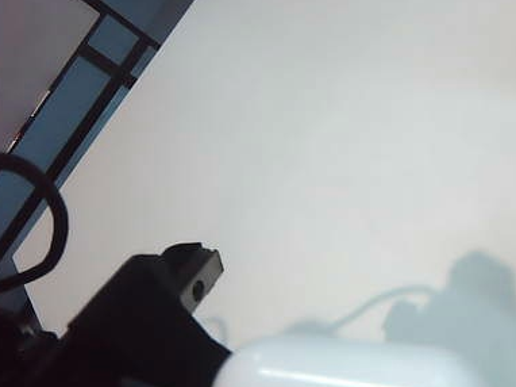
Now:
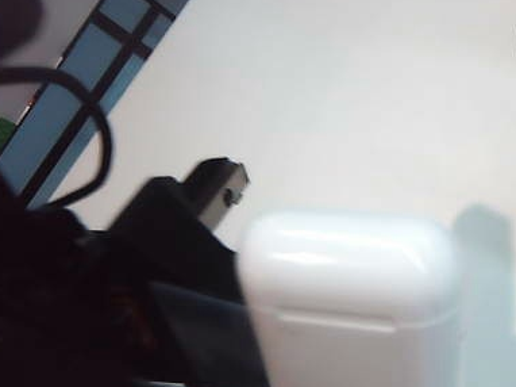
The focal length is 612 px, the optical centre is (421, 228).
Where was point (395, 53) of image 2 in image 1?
[385, 84]
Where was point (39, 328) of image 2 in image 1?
out of view
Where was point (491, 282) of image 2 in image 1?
[496, 338]
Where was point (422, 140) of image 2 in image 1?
[415, 177]
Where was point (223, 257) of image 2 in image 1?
moved
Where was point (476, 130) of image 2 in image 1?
[474, 166]
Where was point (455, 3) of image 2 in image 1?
[448, 30]
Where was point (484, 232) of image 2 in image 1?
[486, 280]
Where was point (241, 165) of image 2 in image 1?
moved
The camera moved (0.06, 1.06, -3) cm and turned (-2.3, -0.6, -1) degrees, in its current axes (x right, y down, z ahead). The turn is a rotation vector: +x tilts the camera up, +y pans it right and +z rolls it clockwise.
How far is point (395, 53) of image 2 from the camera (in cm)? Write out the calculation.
In image 1: (385, 84)
Lens distortion: small
Without the rotation = (385, 84) rotated by (2.3, 0.6, 1) degrees = (394, 57)
Disparity in y = 57 − 53 = 4 px, too small to triangulate
Depth by eye ≈ 42.0 cm
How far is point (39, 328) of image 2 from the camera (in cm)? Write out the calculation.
In image 1: out of view, so can't triangulate
Depth by eye ≈ 13.9 cm
